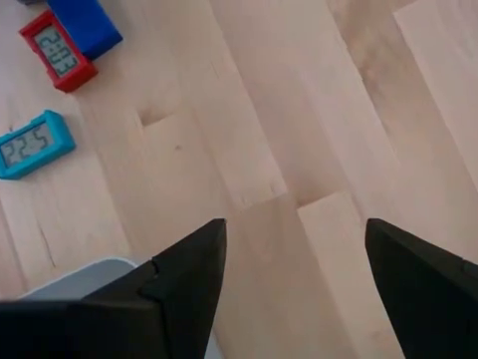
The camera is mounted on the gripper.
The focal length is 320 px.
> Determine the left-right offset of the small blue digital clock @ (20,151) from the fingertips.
Left 22.2 centimeters
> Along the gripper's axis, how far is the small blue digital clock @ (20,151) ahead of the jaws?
16.5 centimeters
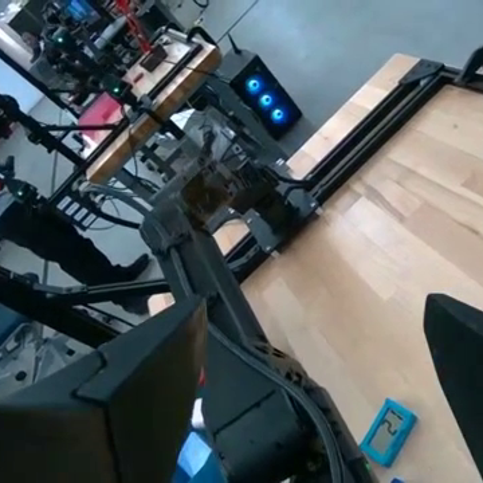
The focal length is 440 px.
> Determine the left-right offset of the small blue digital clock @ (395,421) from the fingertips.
Right 11.2 centimeters
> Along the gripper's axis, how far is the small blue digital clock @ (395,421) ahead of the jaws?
27.5 centimeters
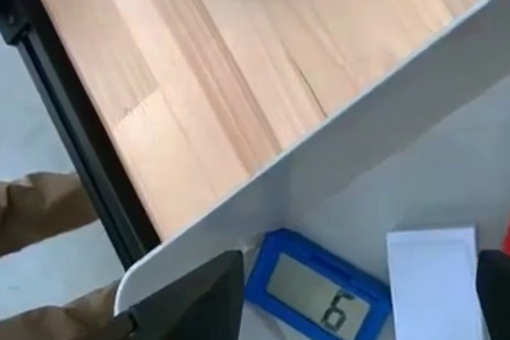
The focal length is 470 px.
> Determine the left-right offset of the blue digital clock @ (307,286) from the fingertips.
Left 1.8 centimeters
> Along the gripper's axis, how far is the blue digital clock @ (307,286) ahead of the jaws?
8.8 centimeters
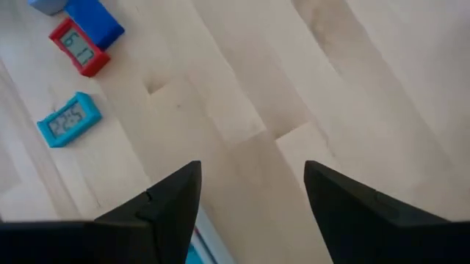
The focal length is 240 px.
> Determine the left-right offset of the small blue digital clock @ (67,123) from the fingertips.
Left 19.8 centimeters
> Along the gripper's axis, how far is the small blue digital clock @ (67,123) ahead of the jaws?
15.6 centimeters
